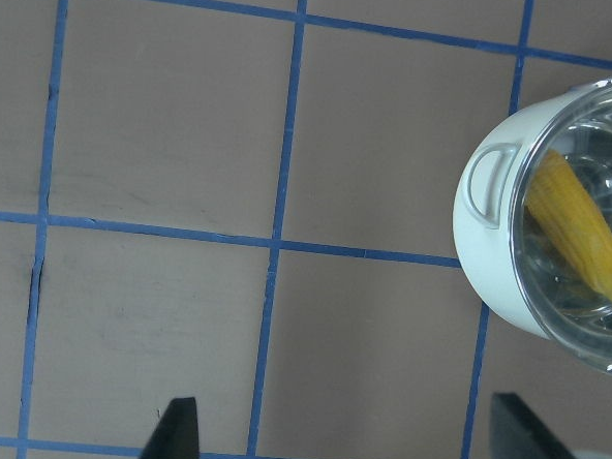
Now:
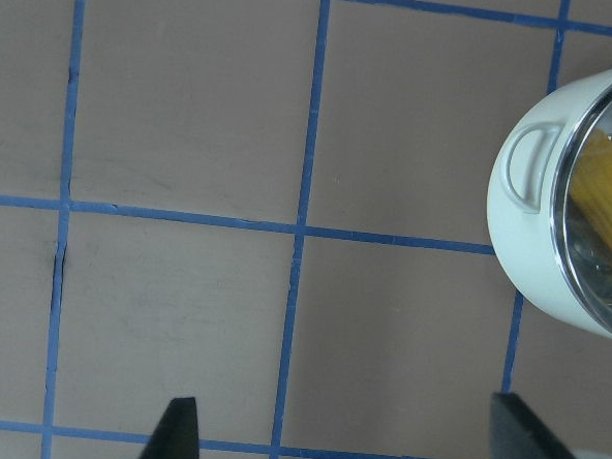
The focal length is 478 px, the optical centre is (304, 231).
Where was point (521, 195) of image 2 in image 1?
[482, 212]
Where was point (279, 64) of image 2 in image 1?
[255, 84]
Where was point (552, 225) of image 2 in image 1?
[510, 239]
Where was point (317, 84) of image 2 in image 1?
[292, 104]
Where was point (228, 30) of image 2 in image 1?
[206, 51]
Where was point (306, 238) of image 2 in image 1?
[281, 251]
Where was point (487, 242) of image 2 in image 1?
[454, 255]
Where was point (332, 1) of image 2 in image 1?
[306, 25]
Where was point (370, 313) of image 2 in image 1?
[343, 324]
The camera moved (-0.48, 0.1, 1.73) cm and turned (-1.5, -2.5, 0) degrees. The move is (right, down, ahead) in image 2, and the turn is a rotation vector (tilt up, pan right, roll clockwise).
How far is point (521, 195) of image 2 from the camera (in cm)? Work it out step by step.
Same point in image 1: (482, 212)
Lens distortion: small
Corrected for the turn = (482, 212) rotated by (1.5, 2.5, 0) degrees = (506, 199)
Shift in x = 506 - 521 = -15 px
Pixels from centre = 506 - 304 = 202 px
Depth = (focal length * move right - pixels from centre * move ahead) / shift = (478 * (-0.48) - 202 * 1.73) / (-15) = (-229.44 - 349.46) / (-15) = -578.9 / (-15) = 38.6 cm
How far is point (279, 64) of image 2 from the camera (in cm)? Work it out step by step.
Same point in image 1: (255, 84)
Lens distortion: small
Corrected for the turn = (255, 84) rotated by (1.5, 2.5, 0) degrees = (276, 71)
Shift in y = 71 - 64 = 7 px, too small to triangulate
Depth by eye: about 48.0 cm
